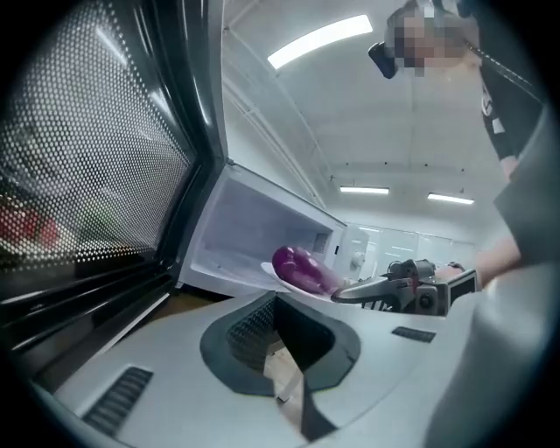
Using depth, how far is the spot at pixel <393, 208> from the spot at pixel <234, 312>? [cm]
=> 460.8 cm
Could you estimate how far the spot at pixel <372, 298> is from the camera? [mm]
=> 142 mm
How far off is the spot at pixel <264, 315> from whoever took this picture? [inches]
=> 3.2 in
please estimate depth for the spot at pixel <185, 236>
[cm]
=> 16.9 cm
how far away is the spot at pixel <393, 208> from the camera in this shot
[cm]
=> 318.2 cm
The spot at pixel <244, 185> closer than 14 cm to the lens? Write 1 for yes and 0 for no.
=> 0
